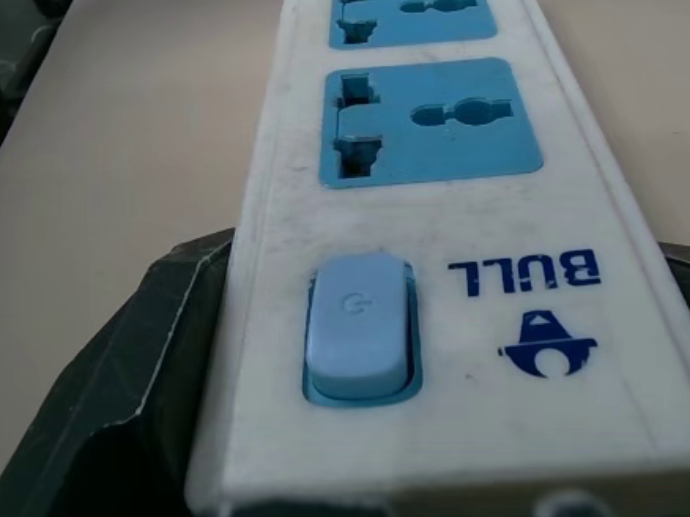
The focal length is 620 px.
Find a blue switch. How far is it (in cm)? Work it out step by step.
Location: (358, 314)
Edge pixels: (358, 256), (358, 402)
Apparent span = 402 - 256 = 146 px
Physical span ≈ 1.6 cm
Distance = focal length × physical span / apparent span = 620 × 1.6 / 146 = 6.8 cm
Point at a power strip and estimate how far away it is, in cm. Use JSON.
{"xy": [443, 230], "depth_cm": 7.8}
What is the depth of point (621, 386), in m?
0.062
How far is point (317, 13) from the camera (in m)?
0.130
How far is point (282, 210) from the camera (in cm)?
8.3
